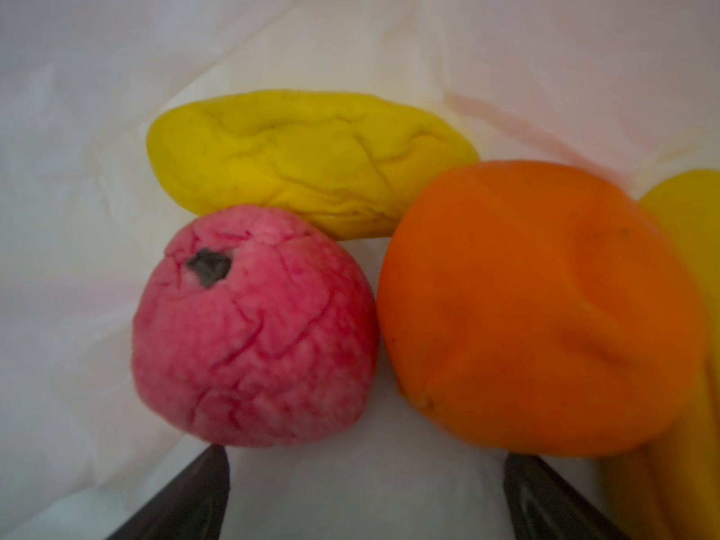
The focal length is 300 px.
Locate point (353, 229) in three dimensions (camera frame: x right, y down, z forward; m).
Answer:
(-0.002, -0.013, 0.112)

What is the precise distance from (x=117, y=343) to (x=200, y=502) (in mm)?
100

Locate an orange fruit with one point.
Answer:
[541,308]

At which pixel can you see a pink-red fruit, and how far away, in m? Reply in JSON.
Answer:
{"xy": [255, 332], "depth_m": 0.070}

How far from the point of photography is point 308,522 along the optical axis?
0.310ft

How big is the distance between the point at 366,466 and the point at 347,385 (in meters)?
0.041

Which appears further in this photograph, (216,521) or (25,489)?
(25,489)

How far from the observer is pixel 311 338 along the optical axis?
0.241 feet

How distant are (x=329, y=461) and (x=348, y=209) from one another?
0.271ft

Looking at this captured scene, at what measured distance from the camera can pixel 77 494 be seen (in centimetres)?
10.8

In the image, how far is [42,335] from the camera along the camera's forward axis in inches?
5.82

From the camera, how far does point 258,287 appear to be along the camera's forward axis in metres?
0.074

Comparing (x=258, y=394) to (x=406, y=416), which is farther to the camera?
(x=406, y=416)

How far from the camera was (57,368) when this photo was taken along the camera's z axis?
0.137 m

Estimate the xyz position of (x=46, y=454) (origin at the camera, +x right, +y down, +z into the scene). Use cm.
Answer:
(-12.3, 6.8, 11.7)

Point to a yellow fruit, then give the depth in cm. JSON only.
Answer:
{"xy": [312, 159], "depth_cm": 10.6}

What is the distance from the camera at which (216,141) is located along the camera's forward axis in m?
0.109

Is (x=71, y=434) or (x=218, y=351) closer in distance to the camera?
(x=218, y=351)

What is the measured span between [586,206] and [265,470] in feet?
0.400

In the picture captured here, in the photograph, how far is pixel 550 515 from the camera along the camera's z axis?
65 mm
